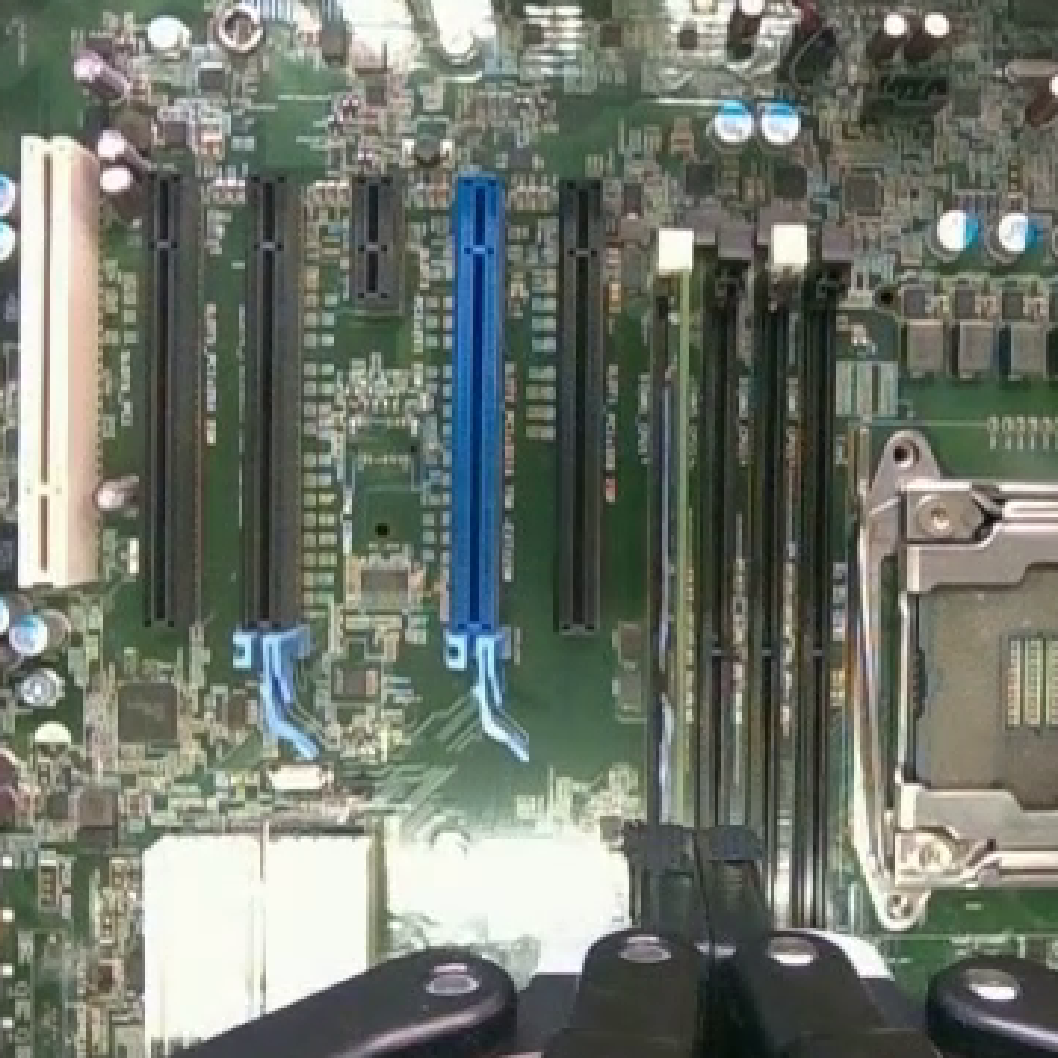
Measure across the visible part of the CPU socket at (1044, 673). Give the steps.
Actual size ≈ 8.3 cm
Endpoints: (1043, 484), (1047, 886)
Size in the image = √((1047 − 1043)² + (886 − 484)²) = 402 px
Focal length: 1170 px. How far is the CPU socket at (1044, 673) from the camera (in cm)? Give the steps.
Distance = focal length × actual size ÷ size in the image = 1170 × 8.3 ÷ 402 = 24.2 cm
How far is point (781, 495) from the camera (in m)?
0.24
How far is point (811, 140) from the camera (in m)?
0.24
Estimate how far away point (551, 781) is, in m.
0.24
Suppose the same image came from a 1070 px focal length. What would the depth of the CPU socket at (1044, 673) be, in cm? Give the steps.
Distance = focal length × actual size ÷ size in the image = 1070 × 8.3 ÷ 402 = 22.1 cm
